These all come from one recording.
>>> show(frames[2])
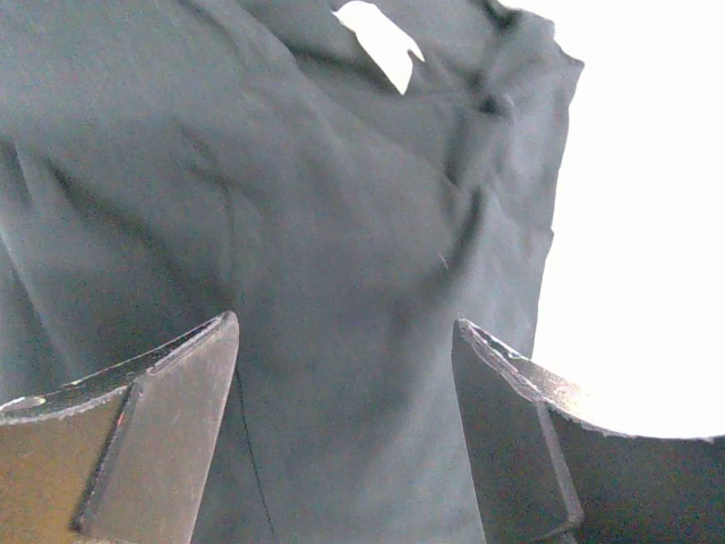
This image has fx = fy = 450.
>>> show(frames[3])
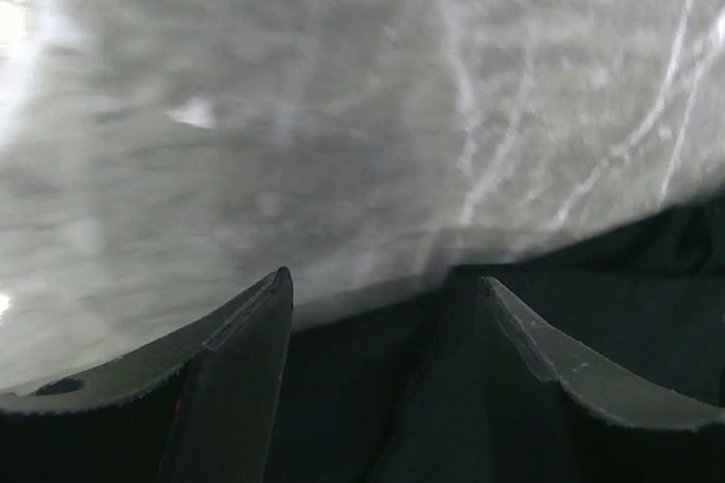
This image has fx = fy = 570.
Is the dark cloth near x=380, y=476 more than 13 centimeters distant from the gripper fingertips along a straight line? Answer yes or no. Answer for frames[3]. No.
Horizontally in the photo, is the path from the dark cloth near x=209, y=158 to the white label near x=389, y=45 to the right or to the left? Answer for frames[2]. right
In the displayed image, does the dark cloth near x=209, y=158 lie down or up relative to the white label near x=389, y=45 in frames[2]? down
